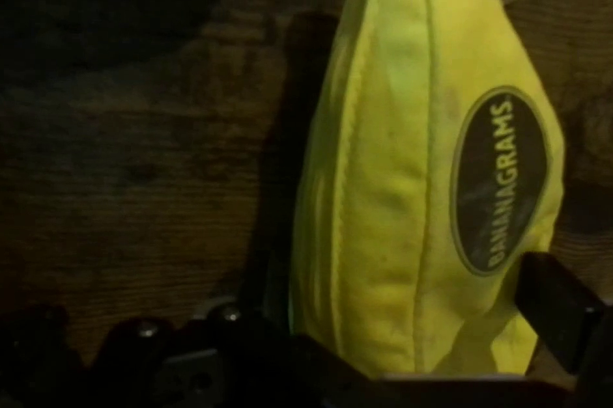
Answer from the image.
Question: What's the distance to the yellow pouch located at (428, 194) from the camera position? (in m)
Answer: 0.123 m.

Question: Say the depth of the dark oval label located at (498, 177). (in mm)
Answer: 125 mm.

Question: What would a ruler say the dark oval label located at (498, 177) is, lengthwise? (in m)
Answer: 0.051 m.

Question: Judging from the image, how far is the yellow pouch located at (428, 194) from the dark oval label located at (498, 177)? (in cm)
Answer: 2.0 cm.

